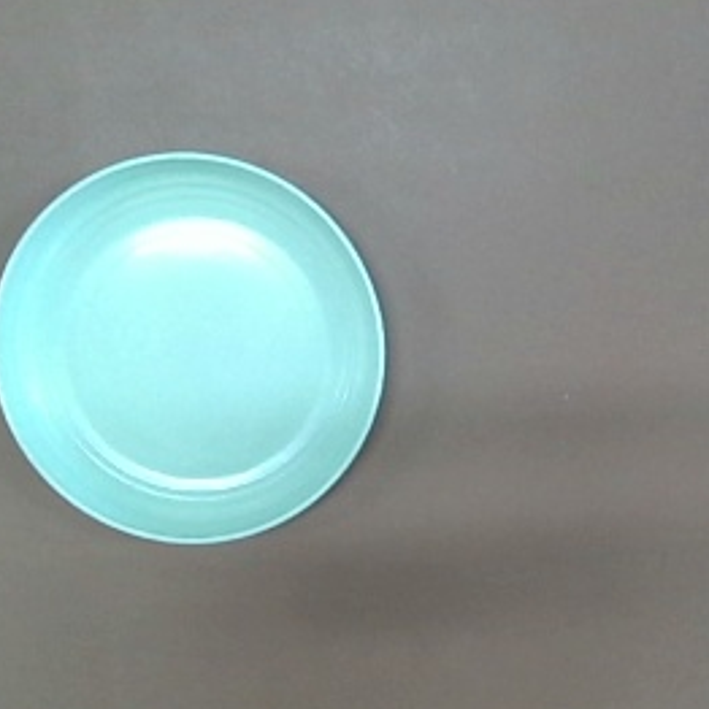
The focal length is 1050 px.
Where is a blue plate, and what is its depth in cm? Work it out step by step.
Position in the image: (188, 323)
Edges: (188, 155), (188, 542)
Span in the image = 542 − 155 = 387 px
Real span ≈ 19.7 cm
Depth = focal length × real span ÷ span in the image = 1050 × 19.7 ÷ 387 = 53.4 cm
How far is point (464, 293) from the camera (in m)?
0.546
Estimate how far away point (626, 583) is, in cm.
57.1
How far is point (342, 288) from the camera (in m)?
0.537
